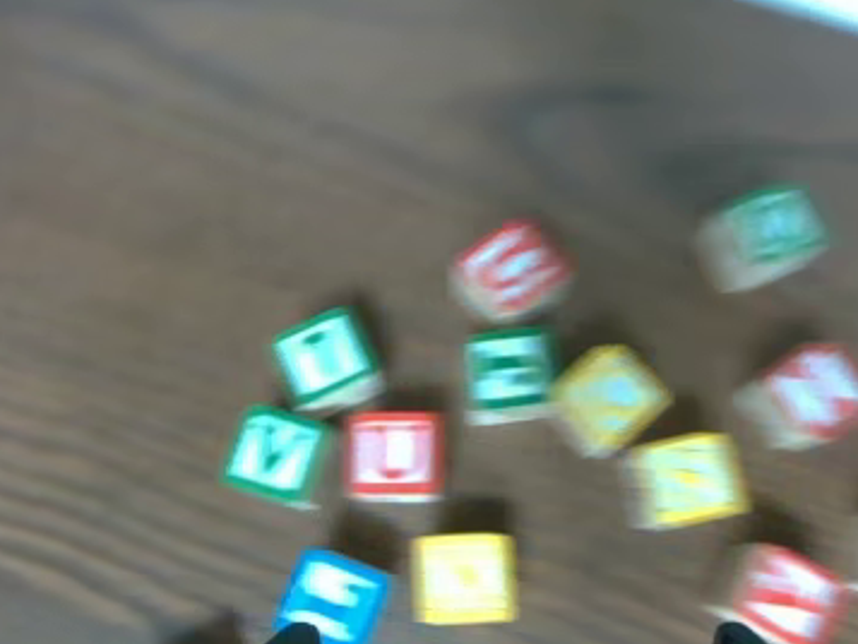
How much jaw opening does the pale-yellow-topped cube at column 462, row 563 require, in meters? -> ~0.035 meters
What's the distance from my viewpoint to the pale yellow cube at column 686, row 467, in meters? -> ~0.286 meters
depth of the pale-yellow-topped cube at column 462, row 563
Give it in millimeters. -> ~275 millimeters
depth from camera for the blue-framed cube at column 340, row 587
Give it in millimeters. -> ~272 millimeters
